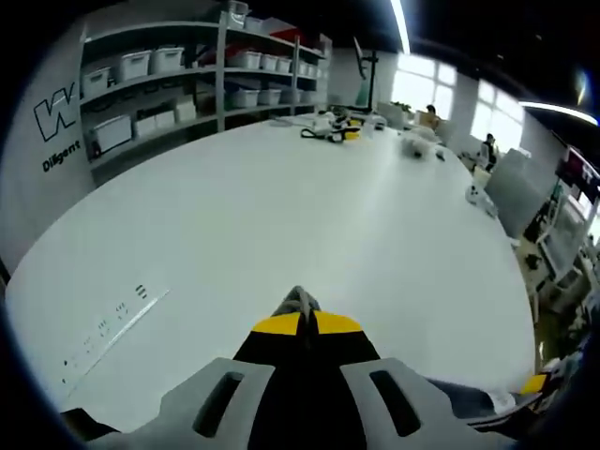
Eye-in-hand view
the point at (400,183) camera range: 0.474 m.
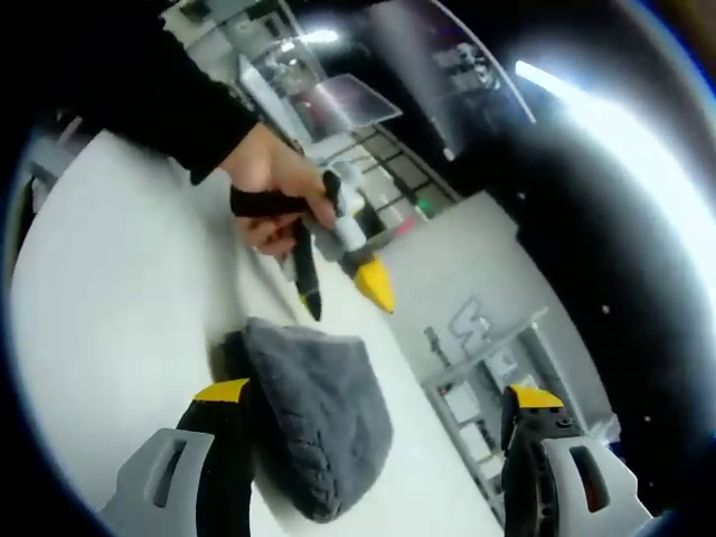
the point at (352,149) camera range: 4.482 m.
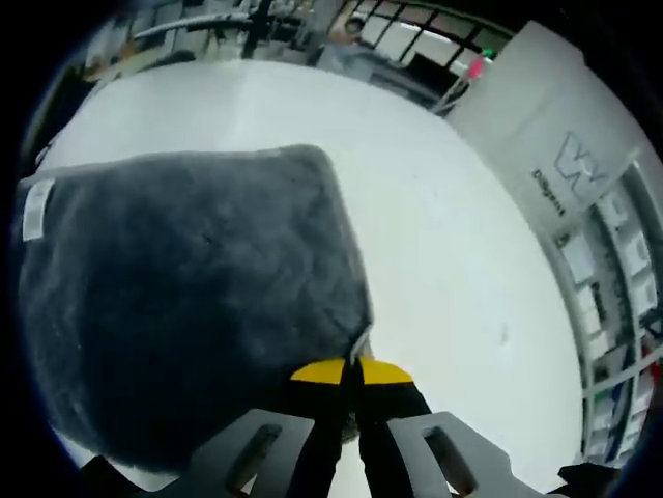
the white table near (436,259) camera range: 0.203 m.
